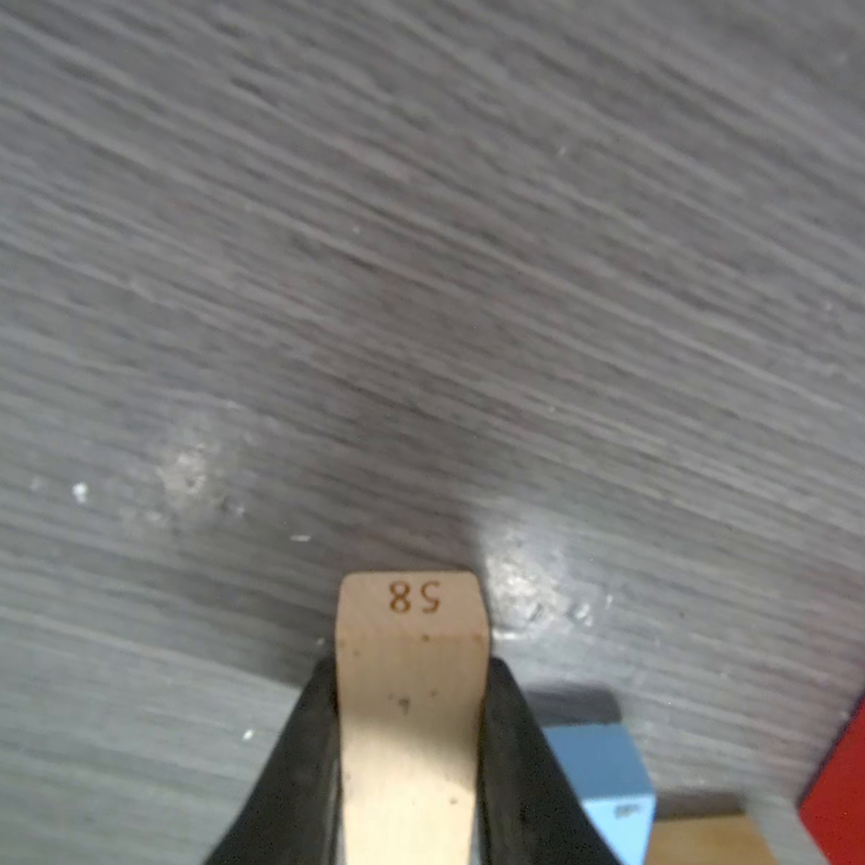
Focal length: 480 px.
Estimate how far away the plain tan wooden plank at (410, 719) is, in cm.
8.0
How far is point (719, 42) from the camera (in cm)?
6.5
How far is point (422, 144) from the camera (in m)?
0.067
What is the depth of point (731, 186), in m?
0.071
